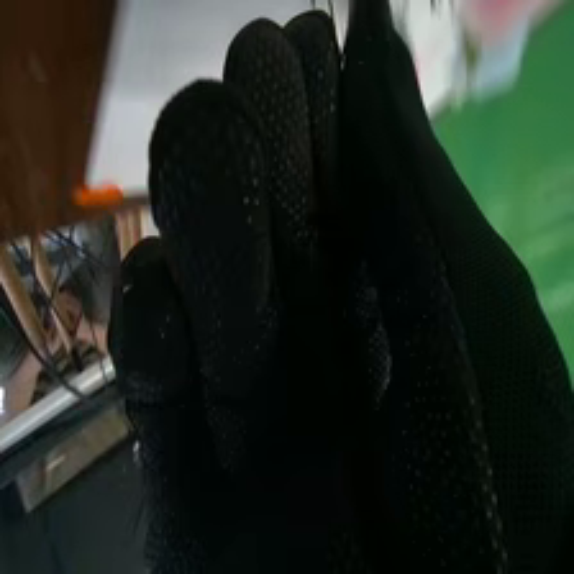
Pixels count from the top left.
What's the depth to the surface at (21, 137)? Tell me briefly.
Roughly 10.1cm.
What's the depth to the surface at (70, 62)? Tell me briefly.
Roughly 9.0cm.
What's the depth to the surface at (57, 190)? Tell me briefly.
Roughly 13.0cm.
What's the depth to the surface at (65, 498)? Tell me briefly.
Roughly 59.6cm.
What's the depth to the surface at (24, 185)? Tell me briefly.
Roughly 11.7cm.
What's the depth to the surface at (103, 170)? Tell me briefly.
Roughly 13.6cm.
